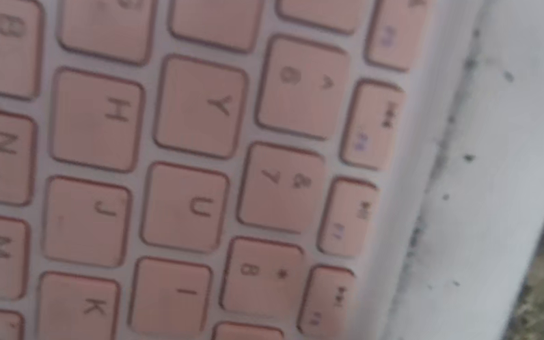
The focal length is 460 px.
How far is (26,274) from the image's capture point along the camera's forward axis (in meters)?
0.081

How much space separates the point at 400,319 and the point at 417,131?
0.123 feet

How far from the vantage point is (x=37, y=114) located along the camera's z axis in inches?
3.09

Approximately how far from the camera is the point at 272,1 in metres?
0.084

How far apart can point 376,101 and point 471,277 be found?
4.4cm

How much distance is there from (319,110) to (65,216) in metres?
0.050

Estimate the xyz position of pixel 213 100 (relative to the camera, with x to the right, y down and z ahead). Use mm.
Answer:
(-11, -11, 83)

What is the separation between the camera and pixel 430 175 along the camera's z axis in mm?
95

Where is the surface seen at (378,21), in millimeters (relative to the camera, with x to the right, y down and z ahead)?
(18, -24, 87)

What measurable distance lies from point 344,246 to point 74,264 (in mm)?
53

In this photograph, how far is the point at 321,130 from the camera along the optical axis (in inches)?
3.47

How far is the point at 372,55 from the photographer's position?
0.088 meters

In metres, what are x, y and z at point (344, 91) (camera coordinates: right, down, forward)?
(0.013, -0.013, 0.088)

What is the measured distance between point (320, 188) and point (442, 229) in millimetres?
29

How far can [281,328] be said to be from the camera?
93mm

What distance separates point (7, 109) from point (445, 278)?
91 mm

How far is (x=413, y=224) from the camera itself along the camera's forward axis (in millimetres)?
96

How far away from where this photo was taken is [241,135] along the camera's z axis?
8.6cm
